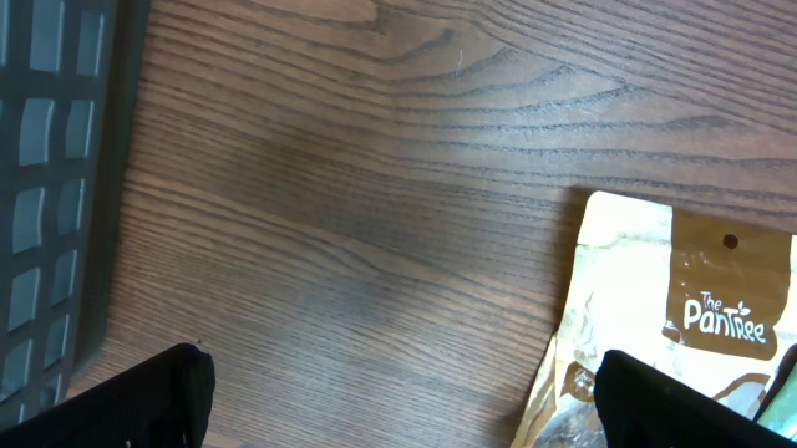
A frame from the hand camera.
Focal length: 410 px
The estimated depth of the packet from the camera is 191 mm.
The lateral correction needed for the packet is to the right.
